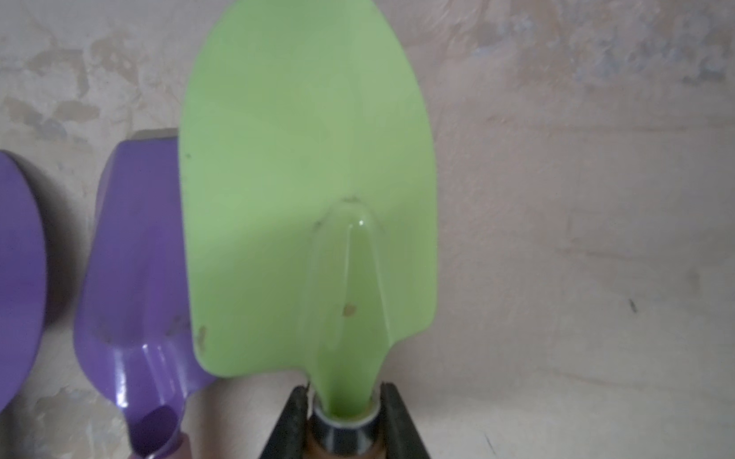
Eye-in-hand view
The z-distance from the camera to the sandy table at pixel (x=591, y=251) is 12.3 cm.
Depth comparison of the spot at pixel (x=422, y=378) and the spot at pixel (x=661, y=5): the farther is the spot at pixel (x=661, y=5).
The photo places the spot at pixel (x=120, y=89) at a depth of 11.9 cm.
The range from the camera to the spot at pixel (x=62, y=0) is 12.3 cm.
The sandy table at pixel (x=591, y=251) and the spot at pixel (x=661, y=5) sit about 10.1 cm from each other.
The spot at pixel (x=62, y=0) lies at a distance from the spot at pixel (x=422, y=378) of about 21.3 cm.
